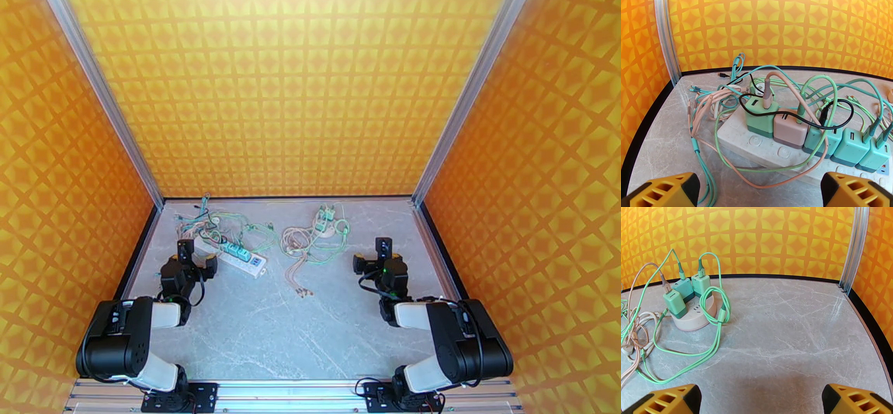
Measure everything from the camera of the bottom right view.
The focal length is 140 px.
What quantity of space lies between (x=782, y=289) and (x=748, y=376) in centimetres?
24.2

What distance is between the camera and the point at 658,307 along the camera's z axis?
30.2 centimetres

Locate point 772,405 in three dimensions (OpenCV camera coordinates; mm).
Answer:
(15, 114, 161)

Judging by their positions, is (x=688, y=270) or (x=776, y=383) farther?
(x=688, y=270)

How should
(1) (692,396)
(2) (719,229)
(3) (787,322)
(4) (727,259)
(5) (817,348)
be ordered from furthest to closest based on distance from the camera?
(4) (727,259)
(2) (719,229)
(3) (787,322)
(5) (817,348)
(1) (692,396)

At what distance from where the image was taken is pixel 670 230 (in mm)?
312

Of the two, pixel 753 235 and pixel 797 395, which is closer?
pixel 797 395

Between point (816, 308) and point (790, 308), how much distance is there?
0.063 meters

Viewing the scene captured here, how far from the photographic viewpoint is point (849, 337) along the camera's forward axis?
0.813ft

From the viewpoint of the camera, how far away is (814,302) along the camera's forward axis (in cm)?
32.7

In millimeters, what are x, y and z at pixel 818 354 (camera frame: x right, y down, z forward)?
(94, 60, 222)

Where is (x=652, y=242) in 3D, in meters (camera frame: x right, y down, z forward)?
(-0.382, -0.262, 0.322)

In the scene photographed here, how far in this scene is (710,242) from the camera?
360mm

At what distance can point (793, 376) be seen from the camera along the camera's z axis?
19.2 cm

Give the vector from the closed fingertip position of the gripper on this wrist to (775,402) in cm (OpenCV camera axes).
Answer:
(1.6, 6.2, 7.4)

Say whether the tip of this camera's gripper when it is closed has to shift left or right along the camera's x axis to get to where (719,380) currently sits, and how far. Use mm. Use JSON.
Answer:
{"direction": "left", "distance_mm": 62}

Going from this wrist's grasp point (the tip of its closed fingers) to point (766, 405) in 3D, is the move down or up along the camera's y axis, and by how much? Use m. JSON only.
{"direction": "down", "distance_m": 0.065}

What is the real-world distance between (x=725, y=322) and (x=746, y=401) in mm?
153

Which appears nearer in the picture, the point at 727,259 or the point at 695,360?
the point at 695,360

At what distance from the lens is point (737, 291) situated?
0.349 m

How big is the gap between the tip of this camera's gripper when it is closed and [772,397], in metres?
0.099

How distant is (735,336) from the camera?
0.246 m

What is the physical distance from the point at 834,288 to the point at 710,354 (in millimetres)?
378

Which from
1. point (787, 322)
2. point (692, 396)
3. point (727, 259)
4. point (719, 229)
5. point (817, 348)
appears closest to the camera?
point (692, 396)

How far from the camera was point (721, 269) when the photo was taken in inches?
16.65

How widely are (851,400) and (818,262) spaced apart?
1.432ft

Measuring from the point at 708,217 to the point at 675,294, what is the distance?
266mm
